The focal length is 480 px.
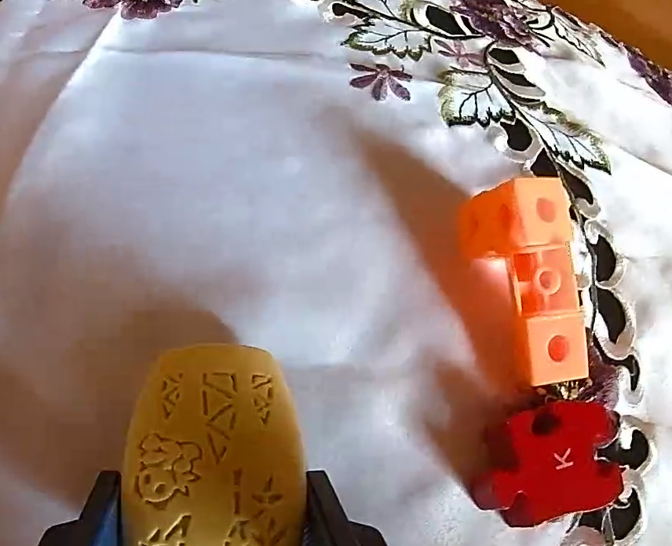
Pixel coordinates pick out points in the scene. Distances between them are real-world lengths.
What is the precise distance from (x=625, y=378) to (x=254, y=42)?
209mm

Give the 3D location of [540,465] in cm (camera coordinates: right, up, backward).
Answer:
(5.9, -4.8, -11.7)

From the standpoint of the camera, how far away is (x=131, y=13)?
0.691ft

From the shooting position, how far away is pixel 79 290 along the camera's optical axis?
13.1cm

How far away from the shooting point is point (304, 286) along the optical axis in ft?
0.484

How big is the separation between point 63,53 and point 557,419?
9.71 inches

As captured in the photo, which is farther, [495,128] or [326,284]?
[495,128]

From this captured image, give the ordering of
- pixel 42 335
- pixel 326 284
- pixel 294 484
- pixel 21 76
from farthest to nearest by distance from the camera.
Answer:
pixel 21 76 → pixel 326 284 → pixel 42 335 → pixel 294 484

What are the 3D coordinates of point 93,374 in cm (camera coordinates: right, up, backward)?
(-6.7, -2.7, -12.0)

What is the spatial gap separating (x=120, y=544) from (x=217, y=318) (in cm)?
6.9

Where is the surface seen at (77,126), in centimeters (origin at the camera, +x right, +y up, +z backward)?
(-9.7, 6.2, -16.5)

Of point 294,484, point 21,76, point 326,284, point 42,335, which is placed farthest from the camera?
point 21,76

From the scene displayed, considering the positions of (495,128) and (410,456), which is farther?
(495,128)

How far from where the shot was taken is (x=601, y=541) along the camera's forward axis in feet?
0.407

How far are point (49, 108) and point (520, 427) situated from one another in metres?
0.205

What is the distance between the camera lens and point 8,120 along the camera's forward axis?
0.530 ft

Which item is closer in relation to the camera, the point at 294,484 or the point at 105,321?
the point at 294,484

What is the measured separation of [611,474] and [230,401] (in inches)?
4.44

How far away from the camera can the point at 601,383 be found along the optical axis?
0.152 metres

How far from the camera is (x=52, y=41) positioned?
0.632 ft

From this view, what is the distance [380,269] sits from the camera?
0.156 meters

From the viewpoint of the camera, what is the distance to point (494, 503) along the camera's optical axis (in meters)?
0.115

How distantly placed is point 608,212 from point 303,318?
15.7 cm
